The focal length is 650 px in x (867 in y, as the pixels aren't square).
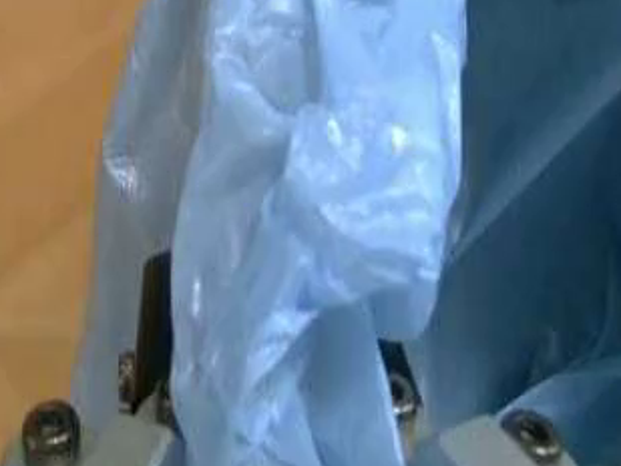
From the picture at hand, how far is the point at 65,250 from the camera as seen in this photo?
54.3 centimetres

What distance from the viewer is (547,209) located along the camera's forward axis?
230 mm

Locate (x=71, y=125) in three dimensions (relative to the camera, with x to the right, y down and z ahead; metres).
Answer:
(-0.238, -0.081, 0.623)

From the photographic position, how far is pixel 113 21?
71.7cm

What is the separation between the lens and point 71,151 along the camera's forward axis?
0.60 meters

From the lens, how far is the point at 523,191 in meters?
0.23

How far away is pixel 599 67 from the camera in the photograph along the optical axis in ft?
0.67

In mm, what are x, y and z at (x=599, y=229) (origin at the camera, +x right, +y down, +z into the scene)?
(92, -1, 231)

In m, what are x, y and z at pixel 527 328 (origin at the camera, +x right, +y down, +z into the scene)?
(0.074, 0.025, 0.244)

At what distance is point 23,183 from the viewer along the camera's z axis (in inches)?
22.70

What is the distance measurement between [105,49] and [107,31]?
26mm

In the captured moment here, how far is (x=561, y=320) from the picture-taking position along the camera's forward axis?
24.3cm

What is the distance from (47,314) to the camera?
1.666 ft
